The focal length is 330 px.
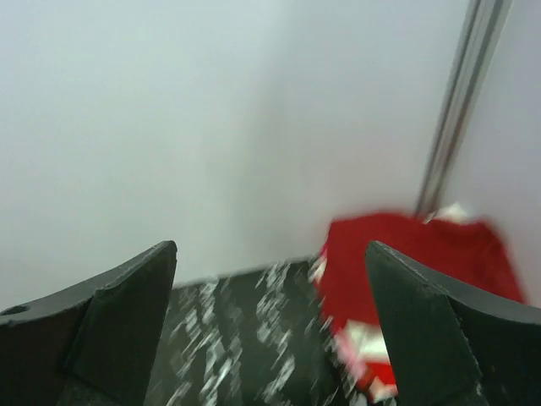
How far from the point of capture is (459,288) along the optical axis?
90 millimetres

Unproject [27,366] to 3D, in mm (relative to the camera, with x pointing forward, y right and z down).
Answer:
(60, -45, 30)

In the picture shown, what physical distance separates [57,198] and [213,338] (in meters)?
0.346

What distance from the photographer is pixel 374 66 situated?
1.312 ft

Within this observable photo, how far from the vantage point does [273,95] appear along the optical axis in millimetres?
406

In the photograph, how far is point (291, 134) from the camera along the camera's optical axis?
454mm

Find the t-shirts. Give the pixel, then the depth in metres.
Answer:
[412, 237], 0.490 metres

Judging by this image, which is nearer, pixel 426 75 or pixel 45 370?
pixel 45 370

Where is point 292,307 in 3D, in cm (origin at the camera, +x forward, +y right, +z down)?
(62.0, 3.6, 18.9)

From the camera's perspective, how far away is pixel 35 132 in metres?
0.390

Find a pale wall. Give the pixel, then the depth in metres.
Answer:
(169,127), 0.415 metres

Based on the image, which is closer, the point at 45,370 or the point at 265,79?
the point at 45,370

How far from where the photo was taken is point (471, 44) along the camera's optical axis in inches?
15.08

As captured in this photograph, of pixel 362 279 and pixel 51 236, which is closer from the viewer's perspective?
pixel 362 279

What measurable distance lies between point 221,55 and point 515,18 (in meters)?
0.313

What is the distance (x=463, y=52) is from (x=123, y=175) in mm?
465

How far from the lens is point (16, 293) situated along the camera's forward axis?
613 mm

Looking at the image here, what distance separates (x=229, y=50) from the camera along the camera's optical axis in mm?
359

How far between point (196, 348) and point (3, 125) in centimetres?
44.2
